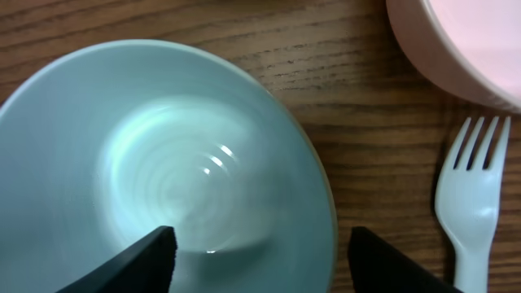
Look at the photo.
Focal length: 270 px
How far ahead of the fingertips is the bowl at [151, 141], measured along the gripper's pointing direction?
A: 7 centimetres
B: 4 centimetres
B: 4 centimetres
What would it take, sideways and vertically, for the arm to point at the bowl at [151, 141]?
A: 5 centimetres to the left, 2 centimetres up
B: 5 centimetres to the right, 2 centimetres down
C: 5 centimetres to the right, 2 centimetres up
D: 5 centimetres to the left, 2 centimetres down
A: 5 centimetres to the left, 2 centimetres up
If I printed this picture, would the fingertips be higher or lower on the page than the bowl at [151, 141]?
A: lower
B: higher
A: lower
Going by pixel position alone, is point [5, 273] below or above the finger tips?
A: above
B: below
B: below
